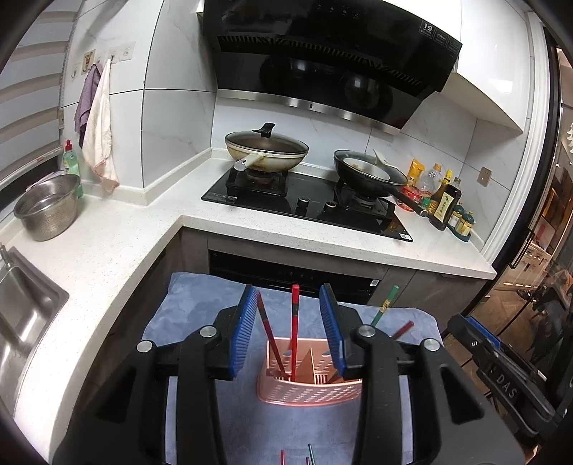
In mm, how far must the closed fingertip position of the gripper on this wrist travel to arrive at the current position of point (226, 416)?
301

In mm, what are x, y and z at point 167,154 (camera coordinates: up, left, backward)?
(270, 417, -653)

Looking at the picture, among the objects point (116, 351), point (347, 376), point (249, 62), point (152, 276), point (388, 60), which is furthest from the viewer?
point (249, 62)

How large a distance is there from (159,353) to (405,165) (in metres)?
1.259

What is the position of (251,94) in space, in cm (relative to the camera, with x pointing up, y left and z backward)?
(62.3, 15.9, -85.2)

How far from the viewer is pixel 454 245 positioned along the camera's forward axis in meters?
0.787

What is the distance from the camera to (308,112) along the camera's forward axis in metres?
0.938

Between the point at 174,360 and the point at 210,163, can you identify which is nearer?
the point at 174,360

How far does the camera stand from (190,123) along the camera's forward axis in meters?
0.752

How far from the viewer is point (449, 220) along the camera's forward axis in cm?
95.7

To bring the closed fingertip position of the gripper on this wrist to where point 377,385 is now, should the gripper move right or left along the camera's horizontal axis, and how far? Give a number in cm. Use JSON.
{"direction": "right", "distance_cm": 2.8}

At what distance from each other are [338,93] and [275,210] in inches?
23.21

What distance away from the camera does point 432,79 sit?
1.686ft

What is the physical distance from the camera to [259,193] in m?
0.781

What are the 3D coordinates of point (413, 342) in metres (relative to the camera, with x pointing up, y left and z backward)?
(-0.266, -0.306, -0.420)

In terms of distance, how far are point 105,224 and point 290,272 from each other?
593mm

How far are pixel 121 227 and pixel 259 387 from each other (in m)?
0.515

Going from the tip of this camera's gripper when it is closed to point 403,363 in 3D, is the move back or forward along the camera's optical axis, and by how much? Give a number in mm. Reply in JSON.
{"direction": "back", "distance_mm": 67}

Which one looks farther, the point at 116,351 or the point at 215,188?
the point at 215,188

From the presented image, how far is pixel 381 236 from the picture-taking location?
704 mm

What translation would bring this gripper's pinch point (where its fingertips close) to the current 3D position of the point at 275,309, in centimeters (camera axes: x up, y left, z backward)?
(-13.2, 2.4, -32.4)

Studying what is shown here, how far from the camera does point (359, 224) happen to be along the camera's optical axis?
73.3cm

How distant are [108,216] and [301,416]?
0.695 metres

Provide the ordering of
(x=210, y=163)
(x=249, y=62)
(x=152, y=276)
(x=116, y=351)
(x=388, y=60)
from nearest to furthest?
(x=116, y=351) < (x=152, y=276) < (x=388, y=60) < (x=249, y=62) < (x=210, y=163)

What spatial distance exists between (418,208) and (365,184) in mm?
242

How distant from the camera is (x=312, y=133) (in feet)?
3.259

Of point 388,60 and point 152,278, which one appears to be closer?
point 152,278
